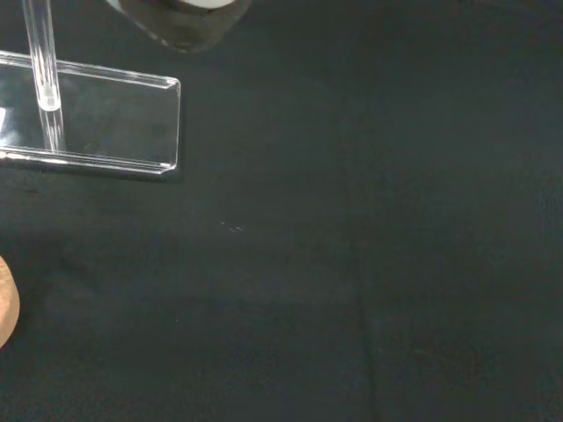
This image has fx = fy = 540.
How much distance lies between pixel (326, 181) and pixel (248, 380), point to point, in cm? Tell me briefly. Answer: Just about 18.7 cm.
is the camera less than 100 cm away from pixel (456, 90)
(Y/N) Answer: Y
Compute the depth of pixel (523, 351) in camera coordinates. (Unit: cm) Tell me briefly. Answer: Depth: 43.8 cm.
Pixel (456, 90) and pixel (523, 351): distance, in cm? Tell me briefly. Answer: They're about 28.2 cm apart.
Is pixel (326, 181) nearer than 100 cm to the camera or not? (Y/N) Answer: Y
At what distance from the camera does pixel (310, 328) appear, in cm? Tell me briefly. Answer: Somewhere near 40.2 cm.
i need the depth for pixel (26, 378)
(Unit: cm) Tell me briefly. Answer: It's roughly 33.8 cm from the lens.
